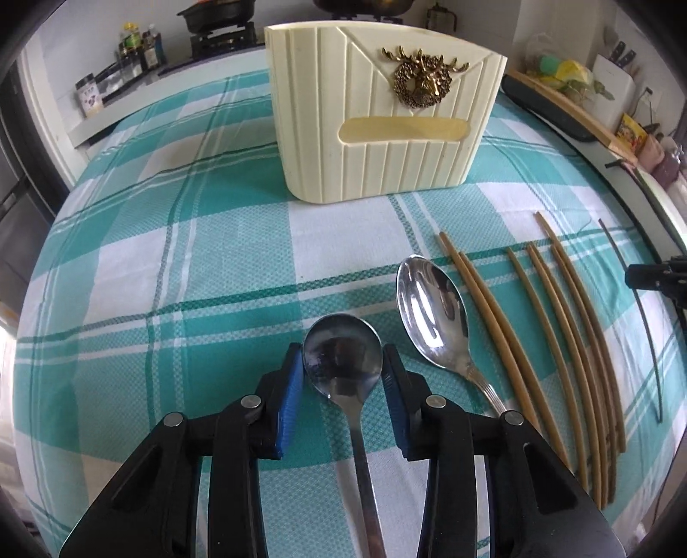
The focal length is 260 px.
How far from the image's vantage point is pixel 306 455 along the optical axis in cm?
10.6

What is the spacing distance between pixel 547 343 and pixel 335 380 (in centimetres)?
14.2

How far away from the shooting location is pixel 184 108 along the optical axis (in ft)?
1.073

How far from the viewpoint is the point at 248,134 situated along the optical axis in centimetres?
25.0

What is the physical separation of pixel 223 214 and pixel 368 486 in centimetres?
19.8

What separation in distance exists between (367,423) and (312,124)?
16.2 cm

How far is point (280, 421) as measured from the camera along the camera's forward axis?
0.224ft

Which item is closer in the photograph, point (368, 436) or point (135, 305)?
point (368, 436)

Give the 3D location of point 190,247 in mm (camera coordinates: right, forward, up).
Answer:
(-108, 167, 26)

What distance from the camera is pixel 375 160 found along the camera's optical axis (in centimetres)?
16.3

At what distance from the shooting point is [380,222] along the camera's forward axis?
0.592ft

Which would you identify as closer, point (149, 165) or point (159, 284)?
point (159, 284)

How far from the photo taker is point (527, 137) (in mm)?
296

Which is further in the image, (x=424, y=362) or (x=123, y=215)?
(x=123, y=215)

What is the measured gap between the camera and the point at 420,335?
0.120m

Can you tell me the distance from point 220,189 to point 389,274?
0.515ft

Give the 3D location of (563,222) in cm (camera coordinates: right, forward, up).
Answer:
(23.0, 19.6, 6.3)

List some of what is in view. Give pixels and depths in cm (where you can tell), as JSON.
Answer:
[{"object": "green-and-white checked tablecloth", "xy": [193, 258], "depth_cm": 16.2}, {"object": "thin black cable", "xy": [650, 341]}, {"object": "round steel spoon", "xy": [344, 344], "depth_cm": 11.1}, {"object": "larger pointed spoon", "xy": [434, 309], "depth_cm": 12.0}, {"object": "cream ribbed utensil holder", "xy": [387, 129], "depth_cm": 14.4}]
